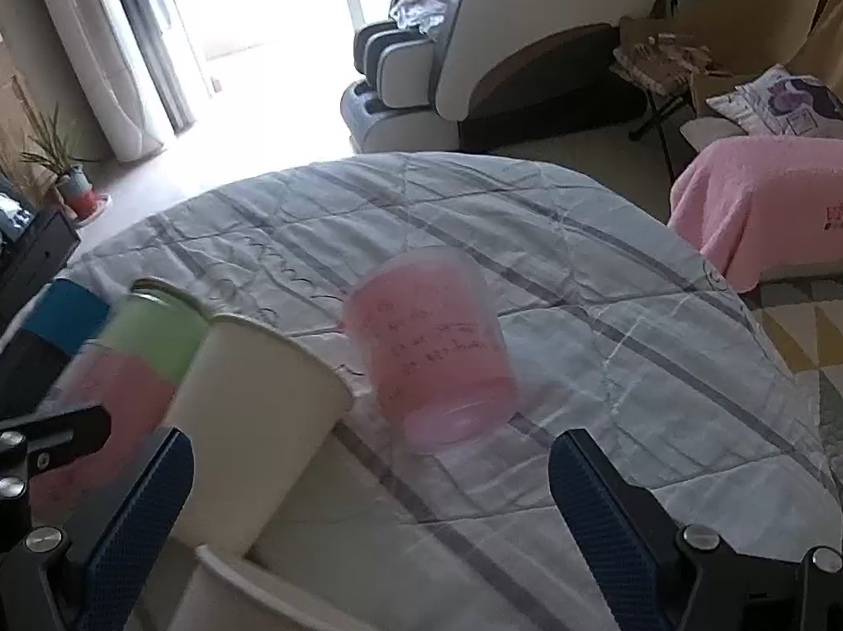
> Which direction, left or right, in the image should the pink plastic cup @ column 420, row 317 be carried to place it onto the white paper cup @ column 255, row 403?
Left.
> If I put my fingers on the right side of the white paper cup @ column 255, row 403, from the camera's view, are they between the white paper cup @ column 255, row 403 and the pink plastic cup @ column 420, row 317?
Yes.
